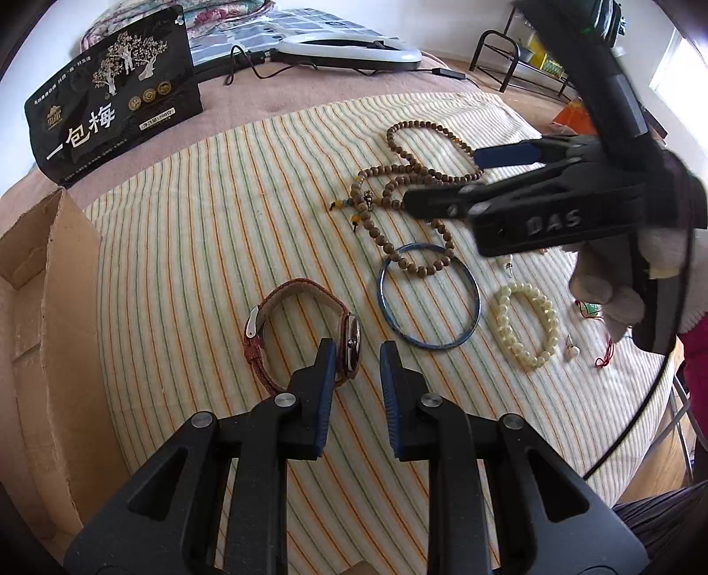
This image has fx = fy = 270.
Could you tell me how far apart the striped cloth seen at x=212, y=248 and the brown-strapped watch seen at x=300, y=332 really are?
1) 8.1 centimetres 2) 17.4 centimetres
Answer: 1
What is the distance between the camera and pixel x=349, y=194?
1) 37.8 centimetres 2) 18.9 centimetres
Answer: 2
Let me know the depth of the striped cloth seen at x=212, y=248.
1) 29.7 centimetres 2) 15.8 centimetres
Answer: 2
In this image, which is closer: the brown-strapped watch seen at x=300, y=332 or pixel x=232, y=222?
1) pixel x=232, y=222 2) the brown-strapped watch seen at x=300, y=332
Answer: 2
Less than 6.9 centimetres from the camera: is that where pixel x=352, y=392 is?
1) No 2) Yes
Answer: 1
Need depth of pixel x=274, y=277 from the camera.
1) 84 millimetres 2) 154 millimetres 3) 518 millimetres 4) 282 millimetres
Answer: 2
